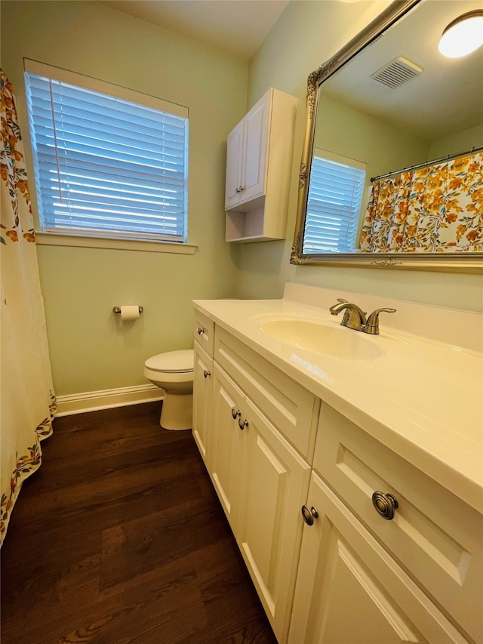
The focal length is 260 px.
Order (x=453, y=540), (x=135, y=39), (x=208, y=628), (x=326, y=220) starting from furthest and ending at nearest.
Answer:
(x=135, y=39) > (x=326, y=220) > (x=208, y=628) > (x=453, y=540)

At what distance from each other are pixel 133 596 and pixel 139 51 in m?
2.63

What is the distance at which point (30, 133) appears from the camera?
4.72 feet

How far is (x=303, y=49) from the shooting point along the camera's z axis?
130cm

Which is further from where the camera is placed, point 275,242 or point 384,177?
point 275,242

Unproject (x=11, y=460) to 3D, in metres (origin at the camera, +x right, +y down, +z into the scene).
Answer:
(-0.96, 0.58, 1.09)

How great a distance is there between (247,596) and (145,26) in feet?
9.22

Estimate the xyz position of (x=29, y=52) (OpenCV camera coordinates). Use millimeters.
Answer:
(-1125, -1427, 1371)

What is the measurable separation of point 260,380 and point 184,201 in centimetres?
161

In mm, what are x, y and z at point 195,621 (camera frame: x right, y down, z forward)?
(-145, 934, 808)

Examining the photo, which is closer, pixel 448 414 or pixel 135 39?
pixel 448 414

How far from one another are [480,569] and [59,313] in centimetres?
202

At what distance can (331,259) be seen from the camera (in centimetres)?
118

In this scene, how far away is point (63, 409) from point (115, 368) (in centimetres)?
42

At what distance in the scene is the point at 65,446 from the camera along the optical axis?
4.96ft

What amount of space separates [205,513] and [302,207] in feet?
5.01

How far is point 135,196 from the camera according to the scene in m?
1.75

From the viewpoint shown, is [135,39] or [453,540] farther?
[135,39]

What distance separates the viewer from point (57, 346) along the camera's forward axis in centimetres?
170

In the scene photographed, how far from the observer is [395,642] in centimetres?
39

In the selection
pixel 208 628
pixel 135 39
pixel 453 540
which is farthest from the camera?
pixel 135 39

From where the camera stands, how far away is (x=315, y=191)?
4.15 feet

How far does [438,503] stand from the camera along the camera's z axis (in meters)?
0.33
